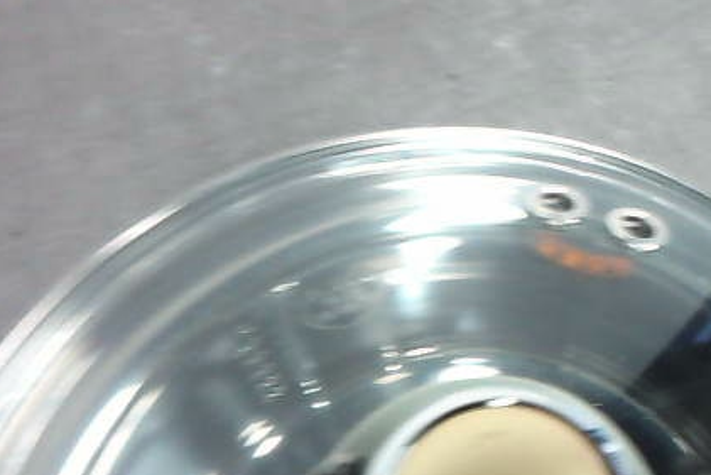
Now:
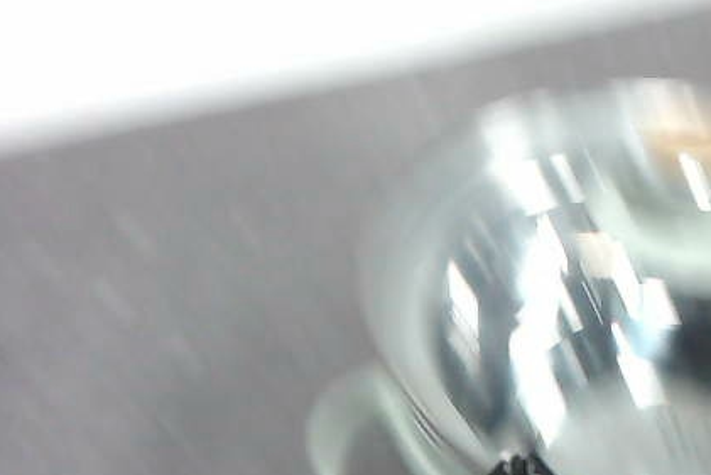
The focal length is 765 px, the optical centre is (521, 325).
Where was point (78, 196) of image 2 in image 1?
out of view
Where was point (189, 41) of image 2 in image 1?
out of view
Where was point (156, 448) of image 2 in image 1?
out of view
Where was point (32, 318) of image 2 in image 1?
out of view
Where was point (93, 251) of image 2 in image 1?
out of view
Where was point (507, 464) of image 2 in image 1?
on the gripper
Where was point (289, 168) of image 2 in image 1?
out of view
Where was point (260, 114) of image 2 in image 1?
out of view
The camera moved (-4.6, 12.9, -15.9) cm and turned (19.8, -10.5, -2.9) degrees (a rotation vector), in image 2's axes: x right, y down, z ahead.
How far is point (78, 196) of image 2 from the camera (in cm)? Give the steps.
Match in image 1: out of view, so can't triangulate
Depth by eye ≈ 62.9 cm
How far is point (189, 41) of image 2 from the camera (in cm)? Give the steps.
Match in image 1: out of view, so can't triangulate
Depth by eye ≈ 69.9 cm
